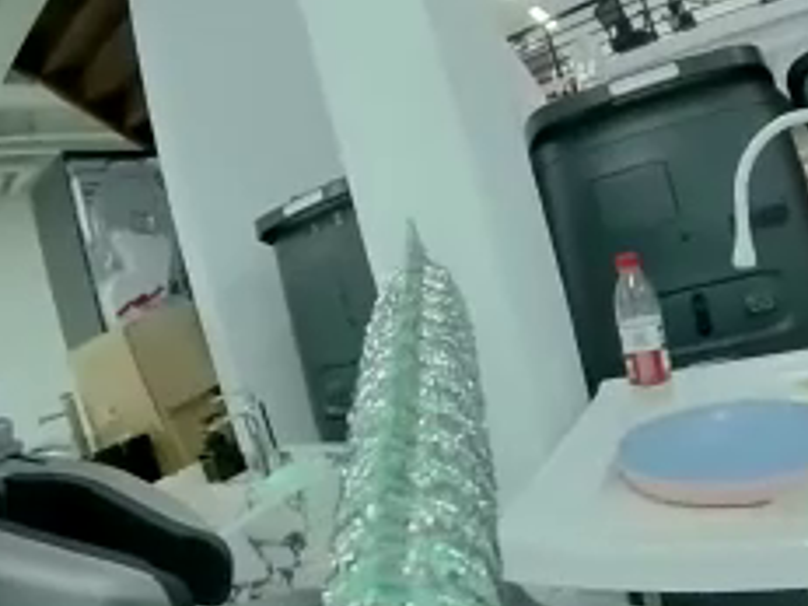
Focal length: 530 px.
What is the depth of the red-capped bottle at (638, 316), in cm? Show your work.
True span: about 19.3 cm
Endpoints: (628, 252), (650, 384)
Span in pixels = sqrt((650 - 628)^2 + (384 - 252)^2) = 134 px
Depth = focal length * true span / span in pixels = 530 * 19.3 / 134 = 76.3 cm
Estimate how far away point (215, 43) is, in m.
1.45
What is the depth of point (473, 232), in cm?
71.8
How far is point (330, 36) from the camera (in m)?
0.77
